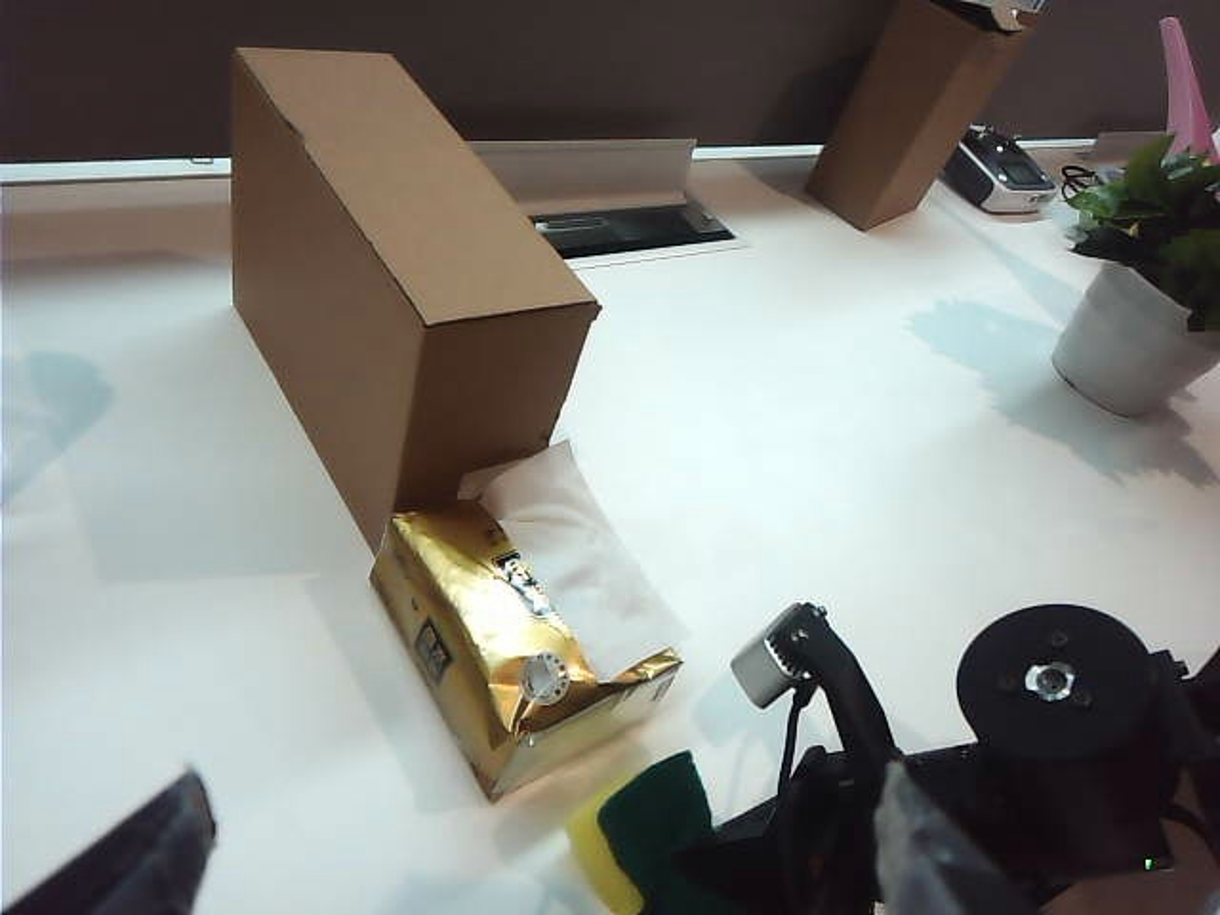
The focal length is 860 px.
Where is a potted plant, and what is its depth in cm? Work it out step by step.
Pixel: (1140, 334)
Endpoints: (1136, 153), (1136, 414)
Span in the image = 414 - 153 = 261 px
Real span ≈ 26.3 cm
Depth = focal length · real span / span in the image = 860 · 26.3 / 261 = 86.7 cm
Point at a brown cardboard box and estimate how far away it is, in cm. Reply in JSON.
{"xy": [416, 323], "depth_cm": 36.3}
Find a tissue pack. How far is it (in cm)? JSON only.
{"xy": [523, 700], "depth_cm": 38.3}
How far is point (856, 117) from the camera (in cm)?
97.5
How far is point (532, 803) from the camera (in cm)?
41.3
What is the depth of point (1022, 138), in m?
1.48
